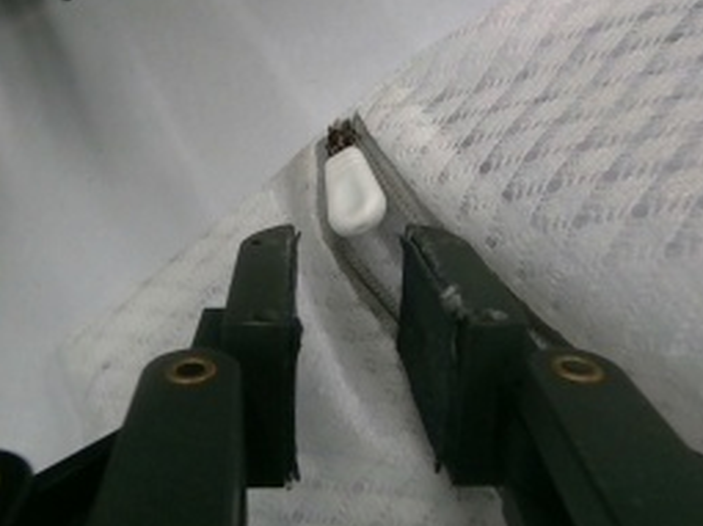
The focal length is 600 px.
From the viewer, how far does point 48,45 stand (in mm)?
175

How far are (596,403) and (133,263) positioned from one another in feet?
0.360

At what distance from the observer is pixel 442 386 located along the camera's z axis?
0.252ft

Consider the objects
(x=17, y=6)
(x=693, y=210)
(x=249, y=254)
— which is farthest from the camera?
(x=17, y=6)

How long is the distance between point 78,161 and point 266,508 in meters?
0.102

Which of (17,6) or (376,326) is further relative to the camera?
(17,6)

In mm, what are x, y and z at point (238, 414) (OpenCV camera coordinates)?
(-12, 16, 62)

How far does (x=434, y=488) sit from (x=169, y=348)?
62 millimetres

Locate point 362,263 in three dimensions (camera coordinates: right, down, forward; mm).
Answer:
(2, 0, 111)

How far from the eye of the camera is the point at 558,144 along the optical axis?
0.411ft

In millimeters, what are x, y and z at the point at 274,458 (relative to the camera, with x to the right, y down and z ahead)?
(-10, 24, 73)

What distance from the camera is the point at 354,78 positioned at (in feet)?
0.471

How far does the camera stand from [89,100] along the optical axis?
0.533ft

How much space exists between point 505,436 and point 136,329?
90 mm

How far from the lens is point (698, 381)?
0.342 ft

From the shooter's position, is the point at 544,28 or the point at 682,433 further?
the point at 544,28

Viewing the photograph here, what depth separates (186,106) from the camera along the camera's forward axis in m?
0.153

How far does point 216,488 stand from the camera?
5.1 cm

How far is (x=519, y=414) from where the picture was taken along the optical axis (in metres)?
0.071

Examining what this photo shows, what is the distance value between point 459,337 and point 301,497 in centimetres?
5.8

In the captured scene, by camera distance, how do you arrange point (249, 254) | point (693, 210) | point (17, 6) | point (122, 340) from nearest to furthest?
1. point (249, 254)
2. point (693, 210)
3. point (122, 340)
4. point (17, 6)

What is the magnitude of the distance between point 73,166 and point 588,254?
12.8 centimetres
